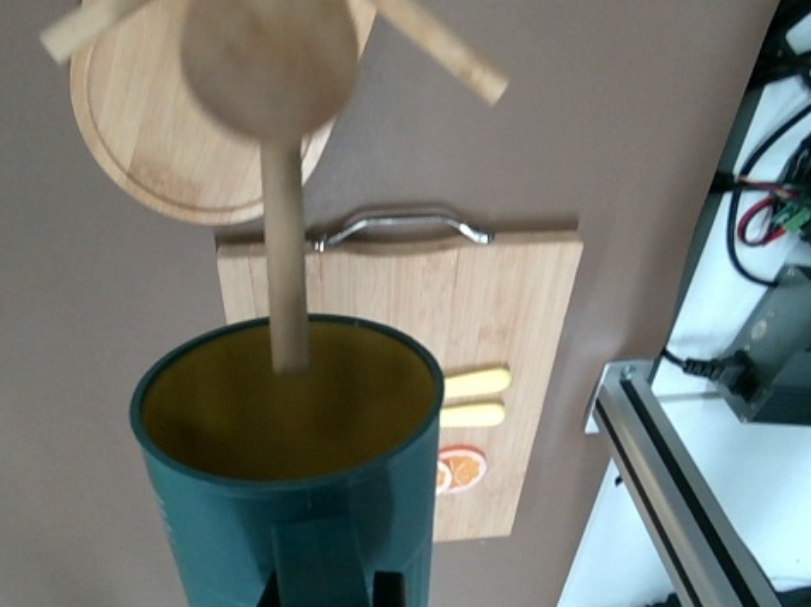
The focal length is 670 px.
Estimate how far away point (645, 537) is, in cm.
71.6
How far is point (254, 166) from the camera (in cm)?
38.3
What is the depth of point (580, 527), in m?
0.68
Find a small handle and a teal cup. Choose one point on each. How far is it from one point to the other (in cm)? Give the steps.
Small handle: at (423, 219), depth ≈ 42.2 cm
Teal cup: at (300, 447), depth ≈ 21.7 cm
Gap in the image plane ≈ 13.7 cm
Depth gap = 42.2 − 21.7 = 20.5 cm
Distance = √(gap in the image plane² + depth gap²) = √(13.7² + 20.5²) = 24.7 cm
